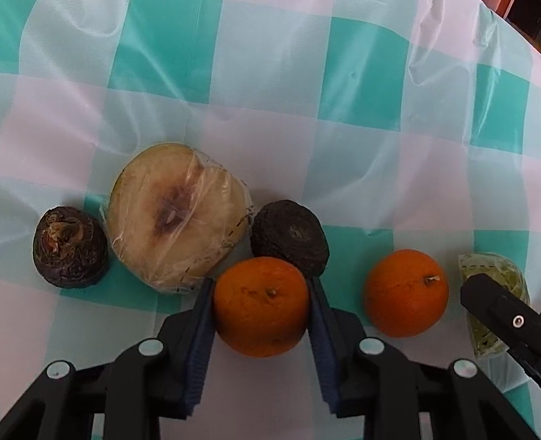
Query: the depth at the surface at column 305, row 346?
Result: 13.7 cm
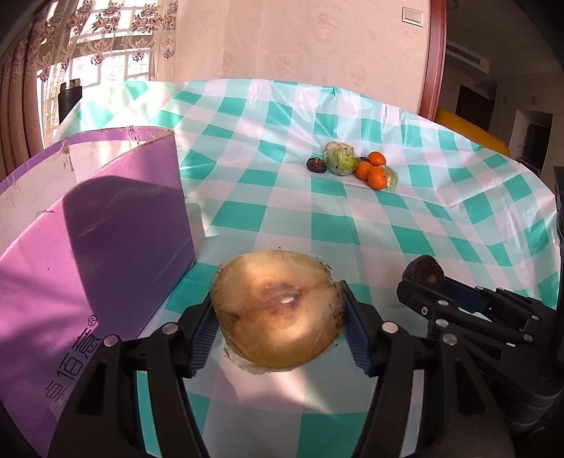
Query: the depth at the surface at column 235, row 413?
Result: 9.6 cm
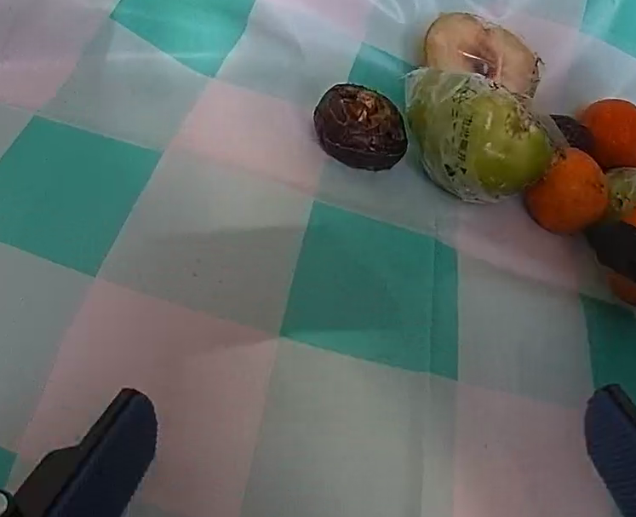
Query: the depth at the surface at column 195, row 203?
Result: 17.4 cm
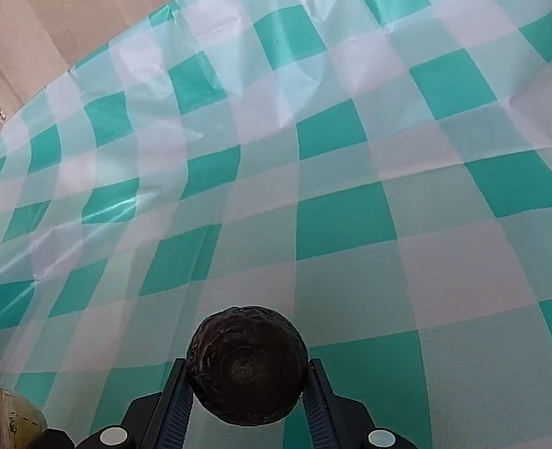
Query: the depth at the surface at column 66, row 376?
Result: 19.4 cm
